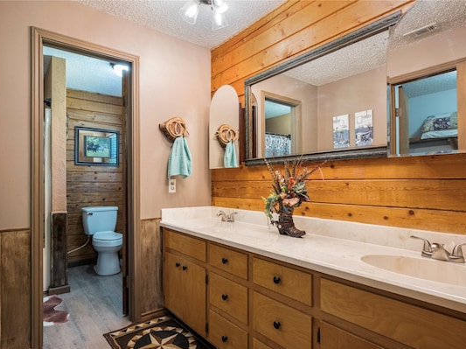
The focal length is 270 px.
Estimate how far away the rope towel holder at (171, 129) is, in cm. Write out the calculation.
Edge pixels: (161, 133), (185, 123)
Real span ≈ 22.5 cm
Span in pixels = √((185 - 161)² + (133 - 123)²) = 26 px
Depth = focal length × real span / span in pixels = 270 × 22.5 / 26 = 233.7 cm
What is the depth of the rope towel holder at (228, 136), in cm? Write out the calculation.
Edge pixels: (218, 141), (237, 131)
Real span ≈ 19.5 cm
Span in pixels = √((237 - 218)² + (141 - 131)²) = 21 px
Depth = focal length × real span / span in pixels = 270 × 19.5 / 21 = 250.7 cm
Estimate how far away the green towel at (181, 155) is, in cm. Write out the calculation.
Edge pixels: (182, 136), (182, 177)
Real span ≈ 35.3 cm
Span in pixels = 177 - 136 = 41 px
Depth = focal length × real span / span in pixels = 270 × 35.3 / 41 = 232.5 cm
